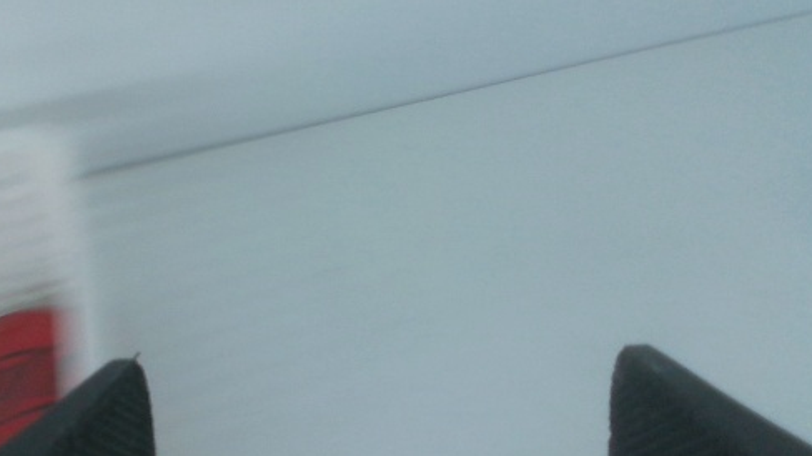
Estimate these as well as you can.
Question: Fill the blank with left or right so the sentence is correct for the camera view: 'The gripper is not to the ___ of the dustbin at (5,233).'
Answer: left

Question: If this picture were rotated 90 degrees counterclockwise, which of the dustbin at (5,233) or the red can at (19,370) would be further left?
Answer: the dustbin

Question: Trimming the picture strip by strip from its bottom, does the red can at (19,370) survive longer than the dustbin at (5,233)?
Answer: no

